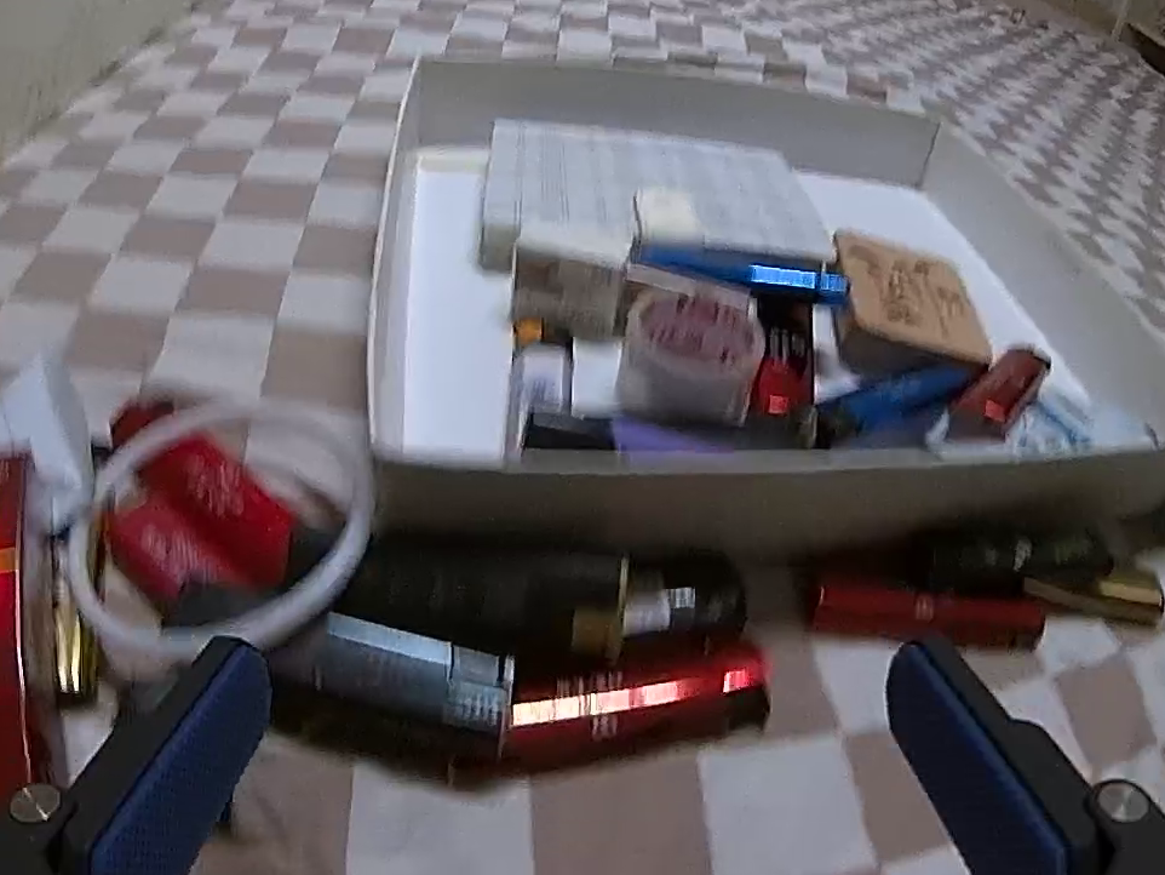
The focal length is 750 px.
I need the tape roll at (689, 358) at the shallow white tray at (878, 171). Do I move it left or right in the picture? right
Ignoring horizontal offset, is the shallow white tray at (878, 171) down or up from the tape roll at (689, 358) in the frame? up
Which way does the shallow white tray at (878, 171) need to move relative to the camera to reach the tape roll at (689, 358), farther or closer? closer
